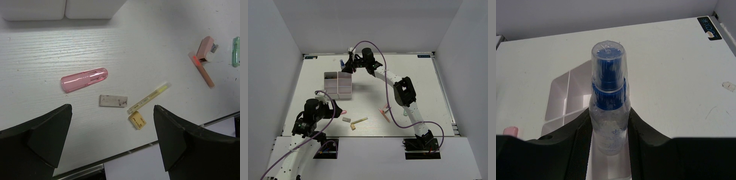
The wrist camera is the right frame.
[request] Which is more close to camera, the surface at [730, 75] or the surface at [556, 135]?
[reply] surface at [556, 135]
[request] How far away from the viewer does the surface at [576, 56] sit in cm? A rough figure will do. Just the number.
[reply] 45
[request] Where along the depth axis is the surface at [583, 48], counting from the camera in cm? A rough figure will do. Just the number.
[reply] 46
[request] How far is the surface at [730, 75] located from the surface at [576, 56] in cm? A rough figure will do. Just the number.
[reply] 40
